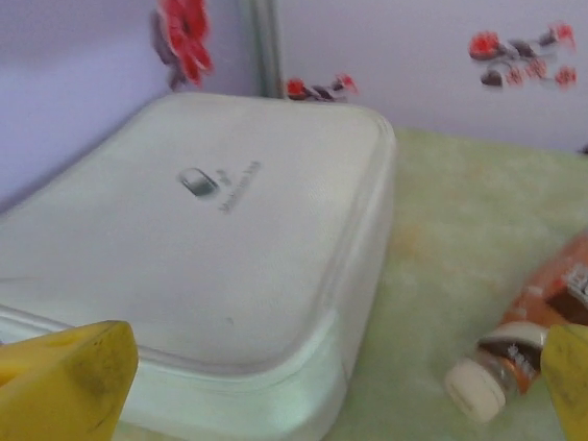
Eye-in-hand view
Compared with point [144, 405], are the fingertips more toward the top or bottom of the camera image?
top
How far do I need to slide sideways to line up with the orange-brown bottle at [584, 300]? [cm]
right 14.5 centimeters
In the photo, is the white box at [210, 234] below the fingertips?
no
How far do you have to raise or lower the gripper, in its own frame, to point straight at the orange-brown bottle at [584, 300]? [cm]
down 10.2 centimeters
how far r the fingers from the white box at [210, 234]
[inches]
6.6 inches
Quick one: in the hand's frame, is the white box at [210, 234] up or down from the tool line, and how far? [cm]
down 6.9 centimeters
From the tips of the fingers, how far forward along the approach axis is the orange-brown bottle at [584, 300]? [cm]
11.2 centimeters
